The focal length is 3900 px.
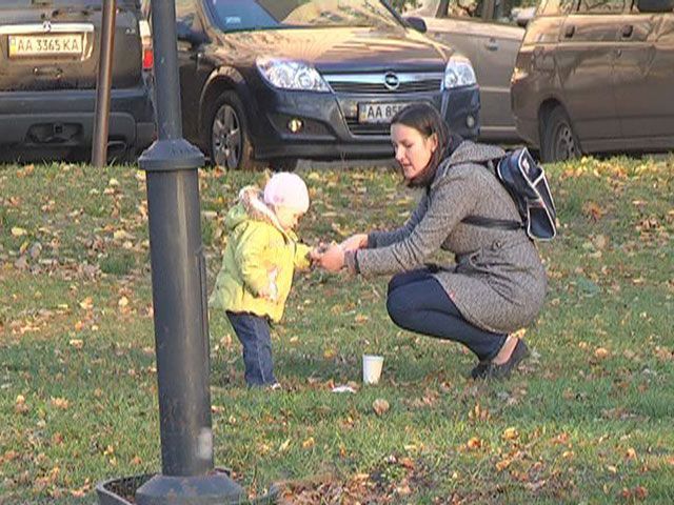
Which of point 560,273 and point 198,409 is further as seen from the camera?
point 560,273

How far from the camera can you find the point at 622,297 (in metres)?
21.7

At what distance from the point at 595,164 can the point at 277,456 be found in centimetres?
1790

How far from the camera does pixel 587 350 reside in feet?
57.7

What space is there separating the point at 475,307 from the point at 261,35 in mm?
15968

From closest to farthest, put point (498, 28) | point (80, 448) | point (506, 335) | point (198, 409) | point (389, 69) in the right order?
point (198, 409), point (80, 448), point (506, 335), point (389, 69), point (498, 28)

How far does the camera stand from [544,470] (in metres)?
11.9

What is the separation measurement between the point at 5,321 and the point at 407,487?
876cm

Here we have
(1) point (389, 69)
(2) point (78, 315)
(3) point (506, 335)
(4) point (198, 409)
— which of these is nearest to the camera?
(4) point (198, 409)

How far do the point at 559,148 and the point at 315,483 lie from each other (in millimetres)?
22134

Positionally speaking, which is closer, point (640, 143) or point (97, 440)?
point (97, 440)

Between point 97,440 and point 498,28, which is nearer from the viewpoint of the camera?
point 97,440

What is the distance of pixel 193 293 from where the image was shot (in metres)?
11.2

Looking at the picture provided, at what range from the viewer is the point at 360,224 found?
26.2 meters

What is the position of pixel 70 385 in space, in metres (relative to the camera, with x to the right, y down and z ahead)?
(-1.10, 0.55, 16.08)

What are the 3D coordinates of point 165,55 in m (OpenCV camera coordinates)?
(-0.48, -0.56, 10.98)

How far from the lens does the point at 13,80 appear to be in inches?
1214

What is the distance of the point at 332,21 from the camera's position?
32312mm

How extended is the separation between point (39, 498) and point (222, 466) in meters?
0.61

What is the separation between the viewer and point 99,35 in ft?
103

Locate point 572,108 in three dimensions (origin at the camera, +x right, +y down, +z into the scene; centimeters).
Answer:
(196, -120, 3256)

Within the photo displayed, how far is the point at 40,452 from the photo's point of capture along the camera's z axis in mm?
13320

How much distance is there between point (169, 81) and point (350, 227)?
1510 cm
